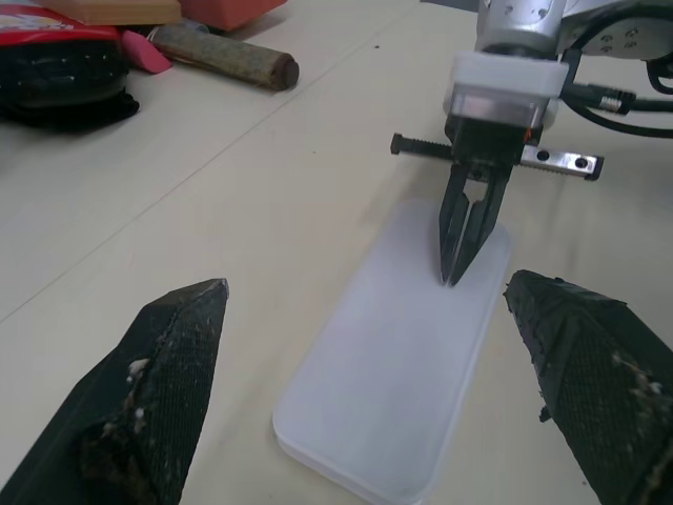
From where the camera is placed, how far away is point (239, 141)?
406mm

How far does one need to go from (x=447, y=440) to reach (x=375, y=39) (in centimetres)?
50.4

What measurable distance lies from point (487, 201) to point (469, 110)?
0.060 meters

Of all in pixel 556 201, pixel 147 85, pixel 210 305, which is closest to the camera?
pixel 210 305

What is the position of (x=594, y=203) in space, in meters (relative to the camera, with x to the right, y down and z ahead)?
(0.211, -0.041, 0.335)

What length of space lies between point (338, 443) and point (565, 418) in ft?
0.543

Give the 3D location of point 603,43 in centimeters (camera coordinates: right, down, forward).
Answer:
(16.2, -12.8, 24.8)

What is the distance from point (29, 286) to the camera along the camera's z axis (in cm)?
30.4

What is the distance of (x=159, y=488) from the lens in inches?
2.49

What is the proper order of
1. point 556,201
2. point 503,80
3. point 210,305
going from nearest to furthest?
point 210,305 < point 503,80 < point 556,201

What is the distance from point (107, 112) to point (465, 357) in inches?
16.19

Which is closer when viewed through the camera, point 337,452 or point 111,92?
point 337,452

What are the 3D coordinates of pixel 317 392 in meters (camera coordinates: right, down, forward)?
(-0.011, 0.080, 0.237)

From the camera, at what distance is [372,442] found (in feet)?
0.727

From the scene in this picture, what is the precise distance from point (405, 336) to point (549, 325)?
17.9 centimetres

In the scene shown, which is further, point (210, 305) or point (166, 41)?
point (166, 41)

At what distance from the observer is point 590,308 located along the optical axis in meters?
0.074

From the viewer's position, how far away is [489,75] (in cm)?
21.1

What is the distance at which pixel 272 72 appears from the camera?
44.0 centimetres

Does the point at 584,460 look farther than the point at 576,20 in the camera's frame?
No

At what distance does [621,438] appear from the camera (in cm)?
6.3

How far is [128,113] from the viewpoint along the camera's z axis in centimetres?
43.6

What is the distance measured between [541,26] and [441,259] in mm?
147
